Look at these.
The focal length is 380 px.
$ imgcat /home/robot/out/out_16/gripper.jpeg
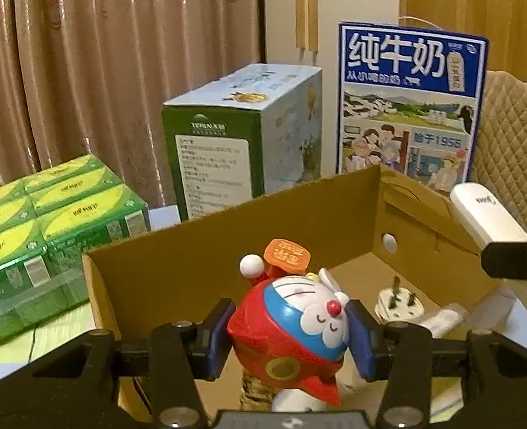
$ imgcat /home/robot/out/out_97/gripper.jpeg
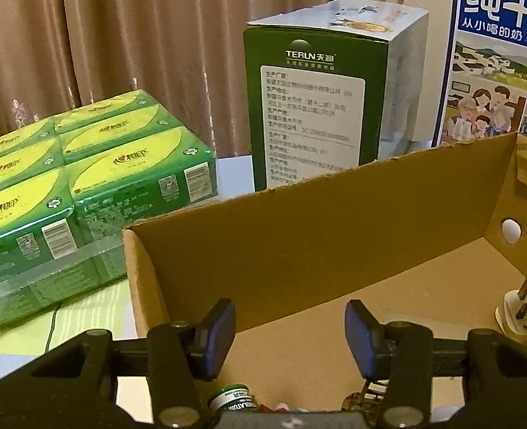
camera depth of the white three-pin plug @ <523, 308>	261 mm
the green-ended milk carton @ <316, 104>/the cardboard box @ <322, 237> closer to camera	The cardboard box
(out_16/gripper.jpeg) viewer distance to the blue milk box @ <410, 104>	534 mm
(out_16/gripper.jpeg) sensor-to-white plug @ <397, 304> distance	383 mm
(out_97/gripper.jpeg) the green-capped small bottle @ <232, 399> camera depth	223 mm
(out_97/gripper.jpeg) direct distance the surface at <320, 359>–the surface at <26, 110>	1380 mm
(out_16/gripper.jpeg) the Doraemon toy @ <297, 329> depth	121 mm
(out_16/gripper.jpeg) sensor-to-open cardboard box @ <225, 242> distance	368 mm
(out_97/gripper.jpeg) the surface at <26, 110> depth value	1175 mm
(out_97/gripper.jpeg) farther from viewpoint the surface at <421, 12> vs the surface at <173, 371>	The surface at <421, 12>
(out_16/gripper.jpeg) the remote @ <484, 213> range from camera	188 mm
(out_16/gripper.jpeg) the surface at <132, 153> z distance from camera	1368 mm
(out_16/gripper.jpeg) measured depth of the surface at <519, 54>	676 mm
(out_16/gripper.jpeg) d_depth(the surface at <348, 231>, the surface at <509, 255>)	292 mm
